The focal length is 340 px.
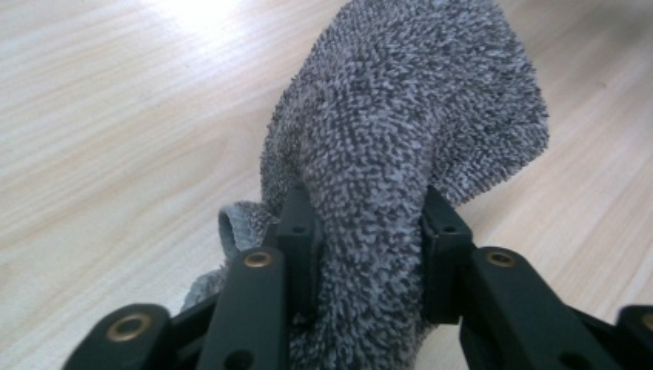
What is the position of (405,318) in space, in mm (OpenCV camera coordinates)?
(16, 27, 68)

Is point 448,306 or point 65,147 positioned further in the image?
point 65,147

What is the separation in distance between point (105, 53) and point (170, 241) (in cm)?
12.0

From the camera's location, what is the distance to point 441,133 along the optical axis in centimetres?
9.2

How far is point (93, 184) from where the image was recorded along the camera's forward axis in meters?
0.15

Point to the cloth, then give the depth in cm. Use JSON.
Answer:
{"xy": [399, 130], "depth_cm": 7.9}

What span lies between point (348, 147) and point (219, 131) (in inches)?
4.25

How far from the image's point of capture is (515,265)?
64 mm

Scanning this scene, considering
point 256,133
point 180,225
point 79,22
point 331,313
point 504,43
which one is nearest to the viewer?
point 331,313

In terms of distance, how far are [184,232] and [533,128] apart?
0.14 meters

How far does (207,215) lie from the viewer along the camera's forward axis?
0.480ft

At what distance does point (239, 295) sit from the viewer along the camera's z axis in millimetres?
59

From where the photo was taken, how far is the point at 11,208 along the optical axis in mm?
140

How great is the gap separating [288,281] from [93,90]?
0.17 m

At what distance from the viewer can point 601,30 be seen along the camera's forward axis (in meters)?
0.23

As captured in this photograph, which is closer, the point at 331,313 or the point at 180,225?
the point at 331,313

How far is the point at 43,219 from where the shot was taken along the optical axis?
139mm

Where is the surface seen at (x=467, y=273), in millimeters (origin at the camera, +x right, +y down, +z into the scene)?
(28, 18, 67)
